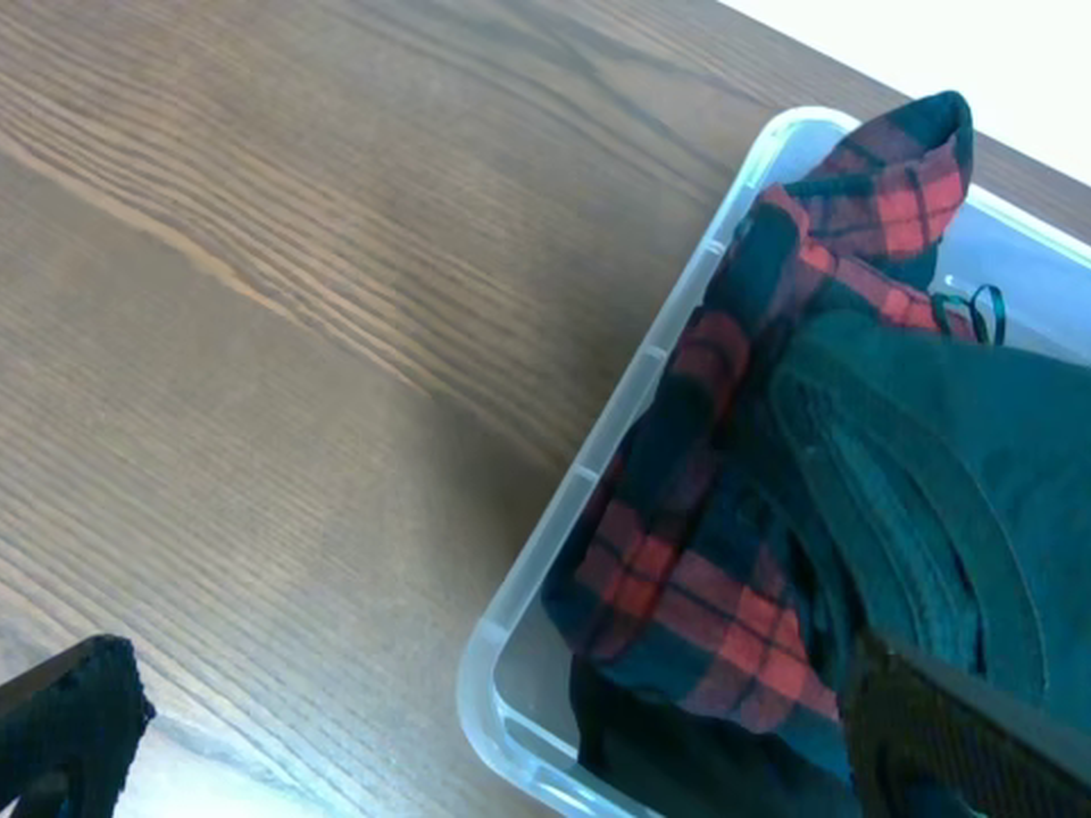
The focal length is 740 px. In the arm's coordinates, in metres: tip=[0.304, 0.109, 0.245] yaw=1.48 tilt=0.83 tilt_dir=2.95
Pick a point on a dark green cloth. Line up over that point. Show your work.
Dark green cloth: at (996, 462)
Where the gripper would land: (405, 688)
Error right in the image: about 0.165 m
Error up in the image: about 0.062 m
Image right, in the arm's axes = (cos(yaw), sin(yaw)) = (cos(1.48), sin(1.48)) = (0.091, 0.996)
Image up, in the arm's axes = (-sin(yaw), cos(yaw)) = (-0.996, 0.091)
Move = error right * image right + error up * image up = 0.165 * (0.091, 0.996) + 0.062 * (-0.996, 0.091) = (-0.047, 0.170) m
Goal = tip + move = (0.304, 0.109) + (-0.047, 0.170) = (0.257, 0.279) m
Length of the move = sqrt((-0.047)^2 + 0.170^2) = 0.176 m
Lined up to begin with (within 0.02 m)? 0.176 >= 0.02, so no
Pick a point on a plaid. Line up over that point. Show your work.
Plaid: at (673, 601)
Where the gripper would land: (405, 688)
Error right in the image: about 0.082 m
Error up in the image: about 0.027 m
Image right, in the arm's axes = (cos(yaw), sin(yaw)) = (cos(1.48), sin(1.48)) = (0.091, 0.996)
Image up, in the arm's axes = (-sin(yaw), cos(yaw)) = (-0.996, 0.091)
Move = error right * image right + error up * image up = 0.082 * (0.091, 0.996) + 0.027 * (-0.996, 0.091) = (-0.019, 0.084) m
Goal = tip + move = (0.304, 0.109) + (-0.019, 0.084) = (0.285, 0.193) m
Length of the move = sqrt((-0.019)^2 + 0.084^2) = 0.086 m
Lined up to begin with (within 0.02 m)? 0.086 >= 0.02, so no
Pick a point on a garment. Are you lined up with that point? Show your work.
Garment: at (698, 769)
Where the gripper would land: (405, 688)
Error right in the image: about 0.098 m
Error up in the image: about -0.025 m
Image right, in the arm's axes = (cos(yaw), sin(yaw)) = (cos(1.48), sin(1.48)) = (0.091, 0.996)
Image up, in the arm's axes = (-sin(yaw), cos(yaw)) = (-0.996, 0.091)
Move = error right * image right + error up * image up = 0.098 * (0.091, 0.996) + (-0.025) * (-0.996, 0.091) = (0.034, 0.095) m
Goal = tip + move = (0.304, 0.109) + (0.034, 0.095) = (0.338, 0.204) m
Length of the move = sqrt(0.034^2 + 0.095^2) = 0.101 m
Lined up (within 0.02 m)? 0.101 >= 0.02, so no
